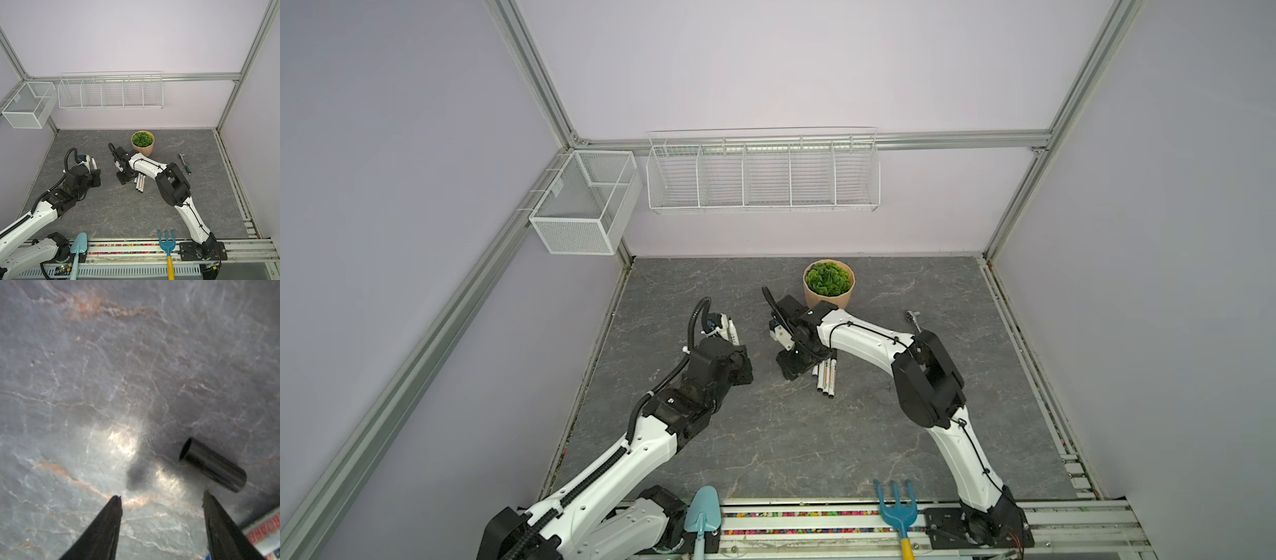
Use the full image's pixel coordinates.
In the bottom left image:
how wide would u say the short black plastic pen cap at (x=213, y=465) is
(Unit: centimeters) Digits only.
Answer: 1.3
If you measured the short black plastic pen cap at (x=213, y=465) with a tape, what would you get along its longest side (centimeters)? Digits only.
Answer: 3.9
